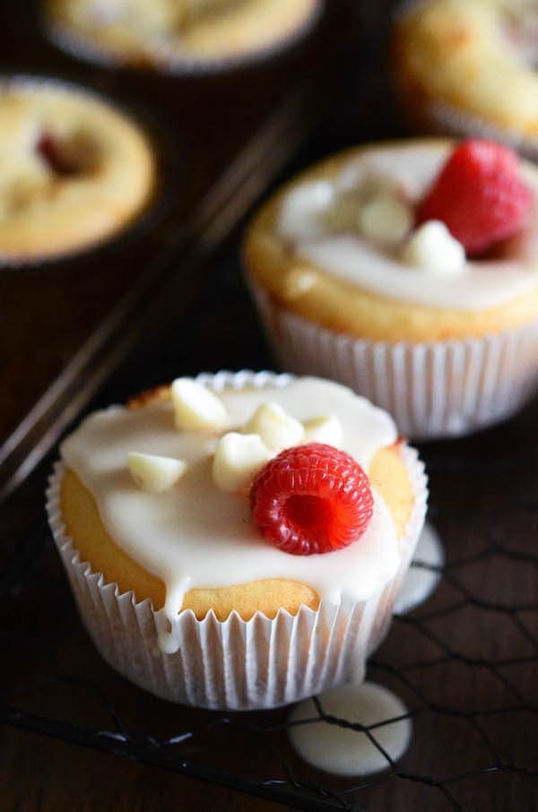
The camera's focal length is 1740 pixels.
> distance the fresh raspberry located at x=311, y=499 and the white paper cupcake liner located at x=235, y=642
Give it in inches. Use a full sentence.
The Euclidean distance from the fresh raspberry located at x=311, y=499 to the white paper cupcake liner located at x=235, y=642 measures 1.1 inches.
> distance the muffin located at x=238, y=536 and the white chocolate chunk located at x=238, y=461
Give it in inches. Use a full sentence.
The Euclidean distance from the muffin located at x=238, y=536 to the white chocolate chunk located at x=238, y=461 measures 0.5 inches.
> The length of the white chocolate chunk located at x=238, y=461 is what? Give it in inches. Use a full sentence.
The real-world length of the white chocolate chunk located at x=238, y=461 comes to approximately 0.4 inches.
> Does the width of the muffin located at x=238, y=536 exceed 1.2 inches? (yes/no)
Yes.
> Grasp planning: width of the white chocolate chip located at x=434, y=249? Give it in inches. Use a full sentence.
The white chocolate chip located at x=434, y=249 measures 0.4 inches across.
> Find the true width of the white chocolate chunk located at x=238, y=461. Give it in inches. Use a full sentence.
The real-world width of the white chocolate chunk located at x=238, y=461 is close to 0.3 inches.
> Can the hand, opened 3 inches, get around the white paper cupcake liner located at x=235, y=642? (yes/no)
Yes.
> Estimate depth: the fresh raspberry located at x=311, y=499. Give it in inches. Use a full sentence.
Seen from the camera, the fresh raspberry located at x=311, y=499 lies at a depth of 11.5 inches.
